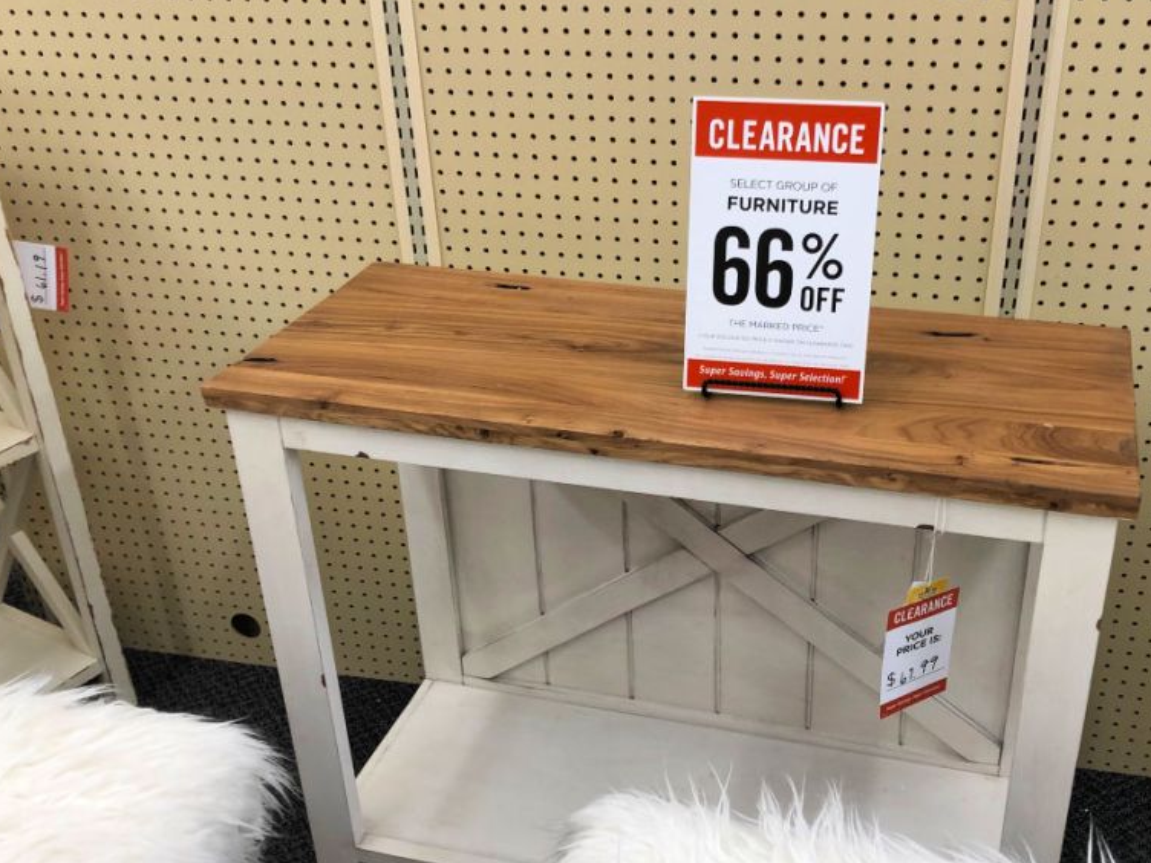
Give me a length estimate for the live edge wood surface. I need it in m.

0.91 meters or so.

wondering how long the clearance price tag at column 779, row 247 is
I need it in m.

Around 0.28 meters, longest side.

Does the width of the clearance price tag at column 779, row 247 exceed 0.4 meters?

no

